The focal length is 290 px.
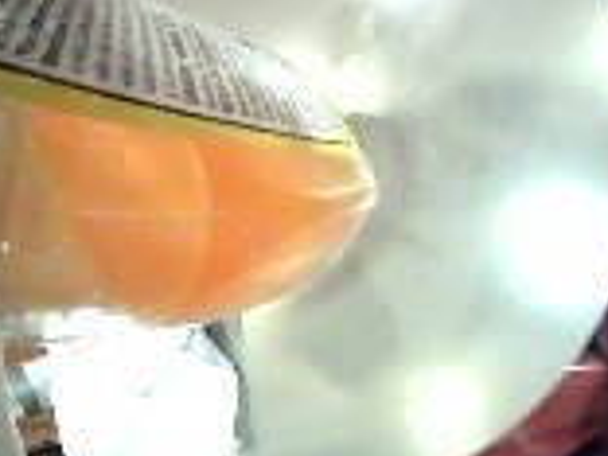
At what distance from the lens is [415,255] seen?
0.545ft

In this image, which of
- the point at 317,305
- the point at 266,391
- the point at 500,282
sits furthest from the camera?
the point at 266,391

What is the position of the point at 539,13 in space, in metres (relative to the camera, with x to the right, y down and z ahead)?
(0.141, -0.113, 0.107)

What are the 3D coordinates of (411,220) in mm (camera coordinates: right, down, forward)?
(60, -2, 163)

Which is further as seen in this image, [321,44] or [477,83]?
[321,44]

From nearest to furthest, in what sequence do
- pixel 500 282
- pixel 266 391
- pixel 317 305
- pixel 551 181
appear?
pixel 551 181 → pixel 500 282 → pixel 317 305 → pixel 266 391

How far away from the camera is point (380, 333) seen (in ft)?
0.600

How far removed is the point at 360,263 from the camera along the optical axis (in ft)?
0.586

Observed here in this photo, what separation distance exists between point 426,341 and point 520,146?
0.125 metres

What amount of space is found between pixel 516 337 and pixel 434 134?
0.132 meters

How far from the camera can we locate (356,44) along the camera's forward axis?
0.152 metres

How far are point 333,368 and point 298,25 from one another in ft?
0.762

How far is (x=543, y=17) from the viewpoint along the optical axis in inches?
4.21

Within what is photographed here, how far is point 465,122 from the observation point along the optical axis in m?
0.140

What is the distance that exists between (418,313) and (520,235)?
7.3 cm

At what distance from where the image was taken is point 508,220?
14.3 cm

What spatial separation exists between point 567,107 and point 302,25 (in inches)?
6.83

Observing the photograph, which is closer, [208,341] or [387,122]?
[387,122]

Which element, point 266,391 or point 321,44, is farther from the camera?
point 266,391

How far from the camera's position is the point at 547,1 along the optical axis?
0.337 ft

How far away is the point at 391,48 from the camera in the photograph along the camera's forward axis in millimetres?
145

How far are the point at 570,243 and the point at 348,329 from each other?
0.463ft

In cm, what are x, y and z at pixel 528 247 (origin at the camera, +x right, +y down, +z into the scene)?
(12.3, 1.9, 14.2)
